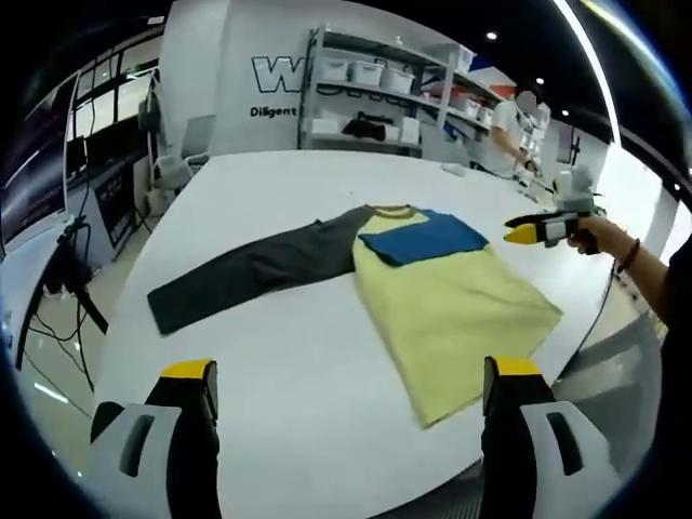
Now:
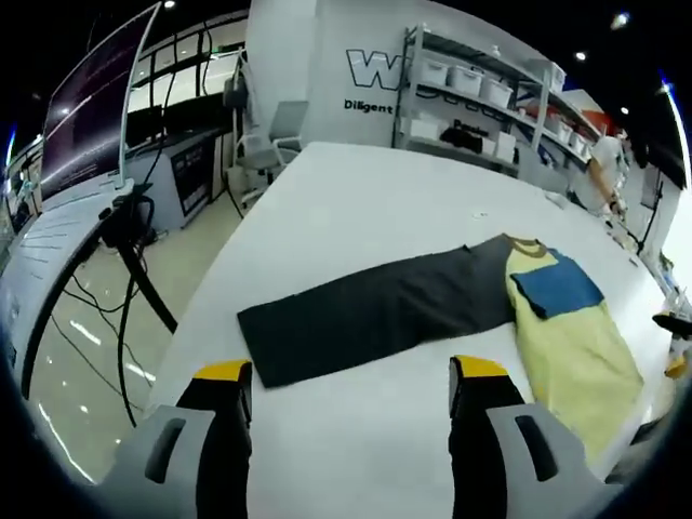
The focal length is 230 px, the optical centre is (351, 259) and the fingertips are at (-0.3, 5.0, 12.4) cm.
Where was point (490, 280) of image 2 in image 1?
[338, 242]
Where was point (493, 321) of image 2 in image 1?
[333, 273]
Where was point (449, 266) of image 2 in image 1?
[299, 238]
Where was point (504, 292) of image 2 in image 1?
[349, 250]
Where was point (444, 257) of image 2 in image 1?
[297, 232]
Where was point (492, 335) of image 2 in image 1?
[334, 284]
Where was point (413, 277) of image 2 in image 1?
[264, 250]
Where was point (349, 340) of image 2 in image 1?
[215, 298]
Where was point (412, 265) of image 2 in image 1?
[266, 242]
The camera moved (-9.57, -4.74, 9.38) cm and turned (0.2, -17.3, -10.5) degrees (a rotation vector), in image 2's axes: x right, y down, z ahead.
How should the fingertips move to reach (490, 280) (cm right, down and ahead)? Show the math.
Match in image 1: (338, 242)
Lens distortion: too large to triangulate
Estimated depth ≈ 27.1 cm
Right of the camera ≈ 19.0 cm
Down from the camera ≈ 2.9 cm
Offset = (right, down, depth) - fingertips = (19.0, 2.9, 27.1) - (-0.3, 5.0, 12.4) = (19.3, -2.1, 14.7) cm
Between the fingers? no
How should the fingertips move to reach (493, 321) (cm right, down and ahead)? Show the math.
Match in image 1: (333, 273)
Lens distortion: too large to triangulate
Estimated depth ≈ 22.1 cm
Right of the camera ≈ 16.4 cm
Down from the camera ≈ 7.2 cm
Offset = (right, down, depth) - fingertips = (16.4, 7.2, 22.1) - (-0.3, 5.0, 12.4) = (16.7, 2.2, 9.7) cm
Between the fingers? no
